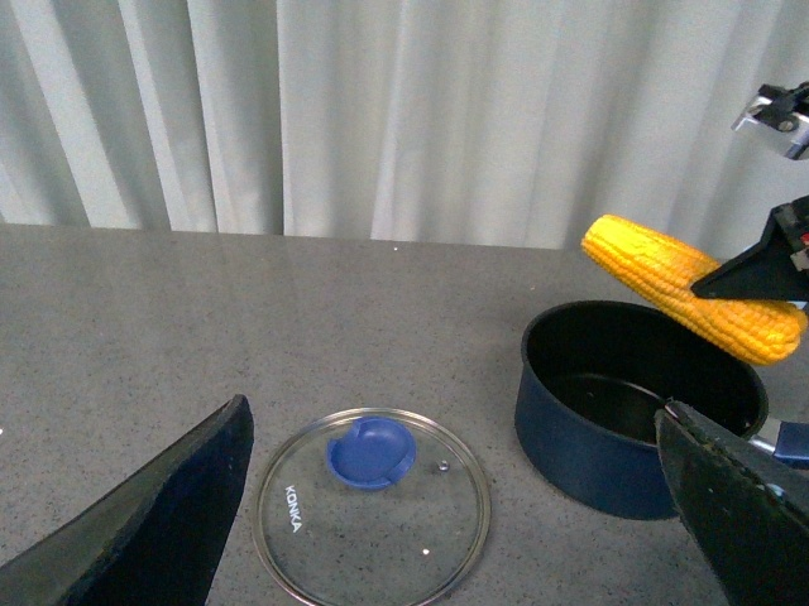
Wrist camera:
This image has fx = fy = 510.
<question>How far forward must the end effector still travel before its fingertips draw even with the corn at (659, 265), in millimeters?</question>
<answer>235 millimetres</answer>
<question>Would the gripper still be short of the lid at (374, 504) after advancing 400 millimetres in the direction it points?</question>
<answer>no</answer>
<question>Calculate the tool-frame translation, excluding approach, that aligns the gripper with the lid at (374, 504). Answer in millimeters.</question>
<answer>29 millimetres left, 227 millimetres down</answer>
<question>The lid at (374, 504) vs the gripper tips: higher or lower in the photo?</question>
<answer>lower</answer>
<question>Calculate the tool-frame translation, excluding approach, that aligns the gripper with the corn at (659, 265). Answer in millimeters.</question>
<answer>167 millimetres right, 76 millimetres down</answer>
